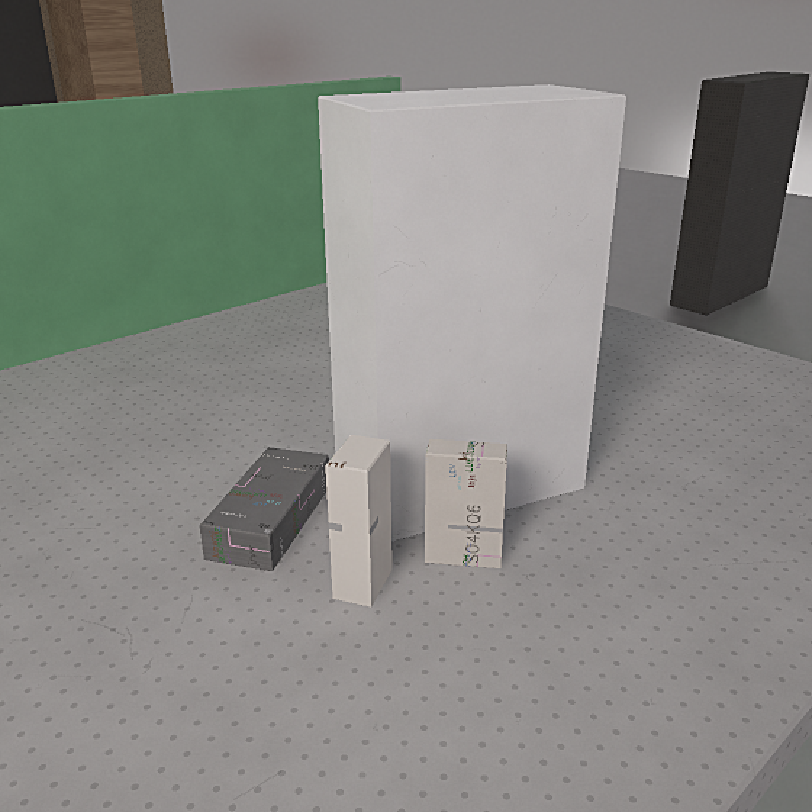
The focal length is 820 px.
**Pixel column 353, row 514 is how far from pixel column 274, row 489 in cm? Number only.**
9.4

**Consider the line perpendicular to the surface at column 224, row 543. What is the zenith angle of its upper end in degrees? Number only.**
90

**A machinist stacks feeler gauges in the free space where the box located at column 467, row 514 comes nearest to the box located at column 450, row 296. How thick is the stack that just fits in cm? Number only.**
1.1

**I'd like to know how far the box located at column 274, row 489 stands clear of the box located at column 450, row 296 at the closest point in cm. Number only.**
0.4

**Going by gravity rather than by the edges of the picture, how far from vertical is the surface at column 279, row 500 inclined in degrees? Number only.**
90

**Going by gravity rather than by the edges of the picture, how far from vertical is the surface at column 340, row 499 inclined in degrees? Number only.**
0

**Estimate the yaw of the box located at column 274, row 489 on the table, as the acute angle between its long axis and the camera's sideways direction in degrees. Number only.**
75

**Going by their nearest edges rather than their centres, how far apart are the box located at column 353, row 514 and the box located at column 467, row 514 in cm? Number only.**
1.9

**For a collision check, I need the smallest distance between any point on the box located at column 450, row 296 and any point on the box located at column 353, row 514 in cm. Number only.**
2.0

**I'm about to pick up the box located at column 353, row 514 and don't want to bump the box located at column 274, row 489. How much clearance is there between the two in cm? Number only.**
4.0

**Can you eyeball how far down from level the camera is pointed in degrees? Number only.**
26

